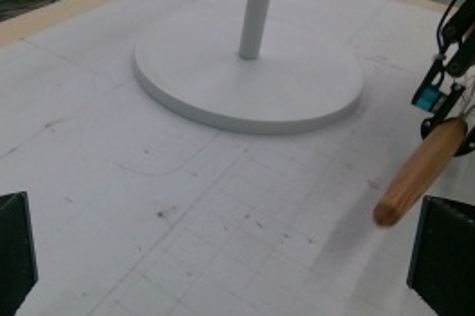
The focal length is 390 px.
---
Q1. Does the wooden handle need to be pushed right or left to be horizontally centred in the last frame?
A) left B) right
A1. A) left

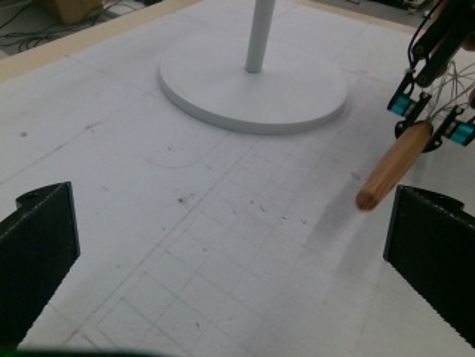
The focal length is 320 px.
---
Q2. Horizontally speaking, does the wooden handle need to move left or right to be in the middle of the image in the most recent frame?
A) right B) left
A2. B) left

